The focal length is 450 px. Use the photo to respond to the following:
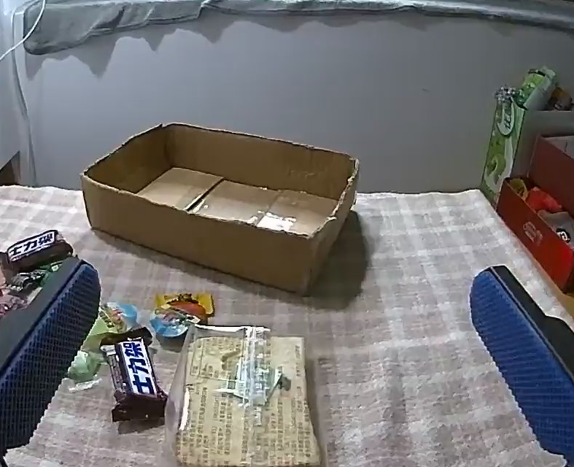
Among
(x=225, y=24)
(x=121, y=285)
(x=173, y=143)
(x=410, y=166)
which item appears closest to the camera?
(x=121, y=285)

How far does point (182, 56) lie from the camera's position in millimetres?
824

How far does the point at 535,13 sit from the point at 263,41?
25.26 inches

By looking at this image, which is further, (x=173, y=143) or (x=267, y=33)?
(x=267, y=33)

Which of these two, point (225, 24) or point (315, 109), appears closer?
point (225, 24)

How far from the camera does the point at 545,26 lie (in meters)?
0.826

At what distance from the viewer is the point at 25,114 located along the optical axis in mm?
861

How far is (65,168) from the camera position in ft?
3.088

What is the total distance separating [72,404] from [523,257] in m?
0.424

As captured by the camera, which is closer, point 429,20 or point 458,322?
point 458,322

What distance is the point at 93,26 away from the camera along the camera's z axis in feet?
2.499

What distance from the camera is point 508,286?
9.8 centimetres

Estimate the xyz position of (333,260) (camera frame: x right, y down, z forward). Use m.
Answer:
(0.045, 0.026, 0.433)

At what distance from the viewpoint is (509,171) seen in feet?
2.984

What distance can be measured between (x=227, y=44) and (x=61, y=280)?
0.816 meters

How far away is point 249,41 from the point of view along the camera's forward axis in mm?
817

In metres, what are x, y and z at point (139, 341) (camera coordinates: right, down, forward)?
(-0.107, 0.083, 0.316)

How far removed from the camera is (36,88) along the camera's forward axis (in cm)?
83.3

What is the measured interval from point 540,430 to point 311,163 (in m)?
0.446

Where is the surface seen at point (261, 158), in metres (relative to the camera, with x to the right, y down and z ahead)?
(-0.030, -0.088, 0.524)

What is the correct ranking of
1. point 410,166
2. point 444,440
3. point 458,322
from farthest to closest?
point 410,166
point 458,322
point 444,440

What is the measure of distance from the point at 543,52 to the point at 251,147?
782 millimetres

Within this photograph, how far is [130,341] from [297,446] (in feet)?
0.485
